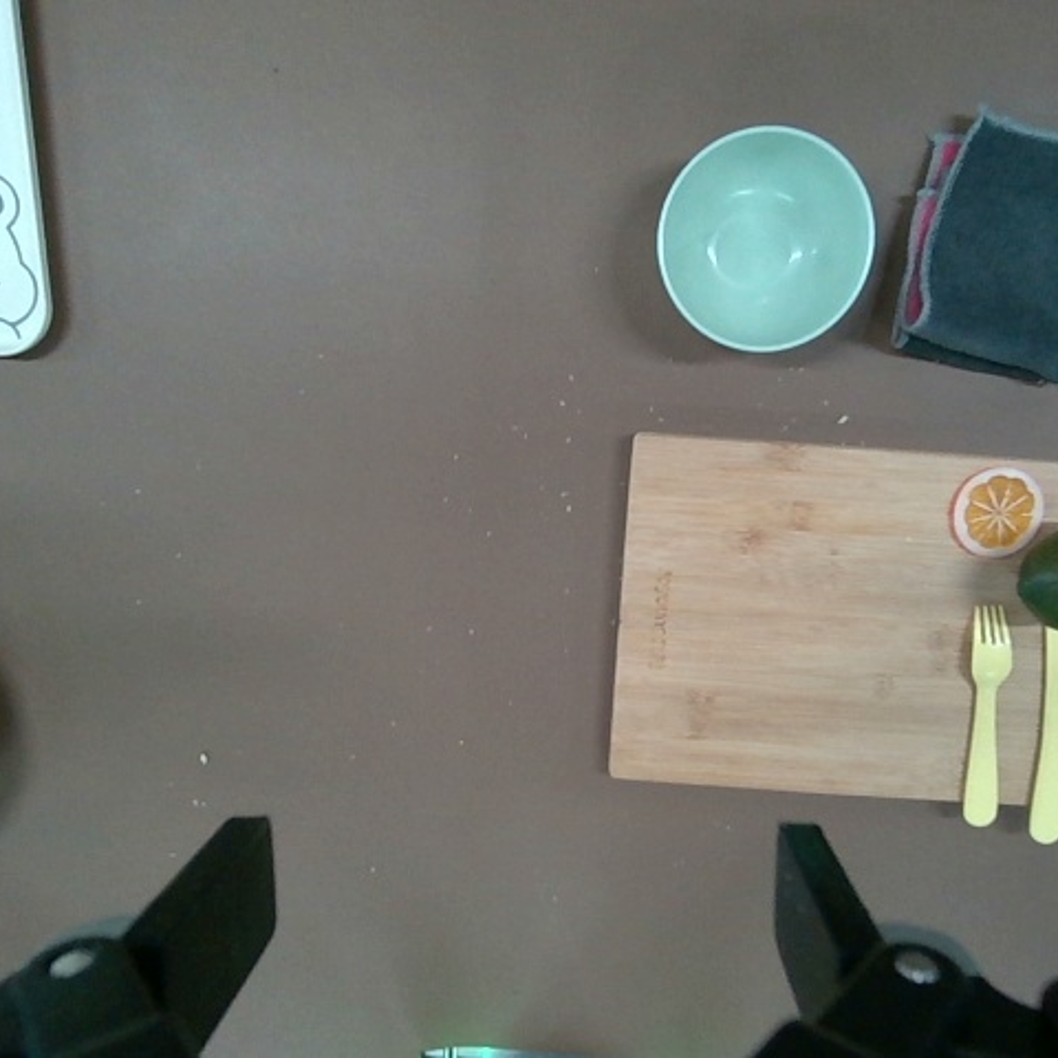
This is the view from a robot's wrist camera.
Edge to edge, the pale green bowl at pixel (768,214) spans 11.8cm.
